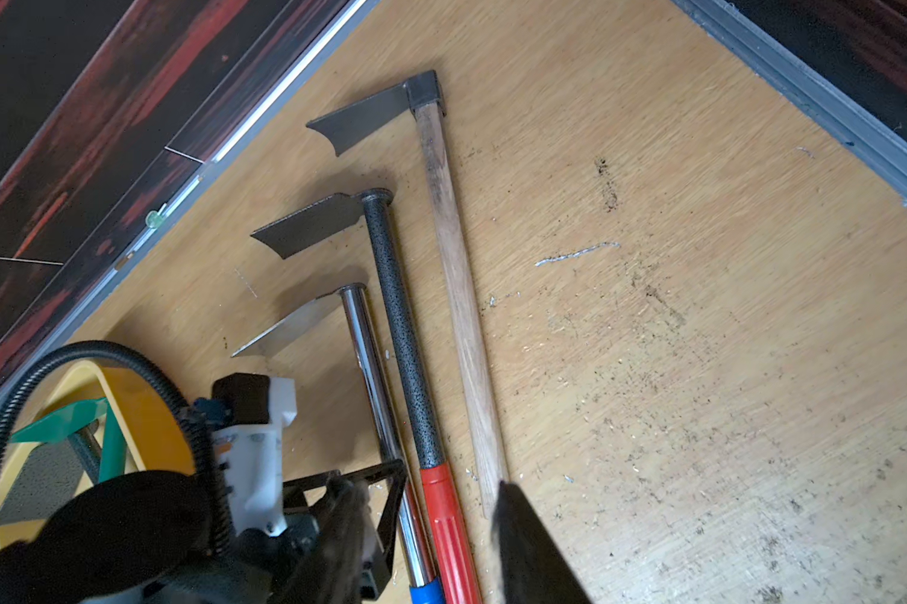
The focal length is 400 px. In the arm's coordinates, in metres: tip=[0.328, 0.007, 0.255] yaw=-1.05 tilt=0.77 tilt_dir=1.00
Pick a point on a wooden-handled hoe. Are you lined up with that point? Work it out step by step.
Wooden-handled hoe: at (457, 271)
Going straight down, the gripper lands at: (551, 409)
Gap right in the picture: about -0.068 m
Gap up in the picture: about 0.105 m
Picture right, in the arm's axes = (cos(yaw), sin(yaw)) = (cos(-1.05), sin(-1.05)) = (0.498, -0.867)
Picture up, in the arm's axes = (-sin(yaw), cos(yaw)) = (0.867, 0.498)
Move = gap right * picture right + gap up * picture up = -0.068 * (0.498, -0.867) + 0.105 * (0.867, 0.498) = (0.057, 0.111) m
Target = tip + move = (0.328, 0.007) + (0.057, 0.111) = (0.385, 0.118) m
Distance to move = sqrt(0.057^2 + 0.111^2) = 0.125 m
Lined up (within 0.02 m)? 0.125 >= 0.02, so no
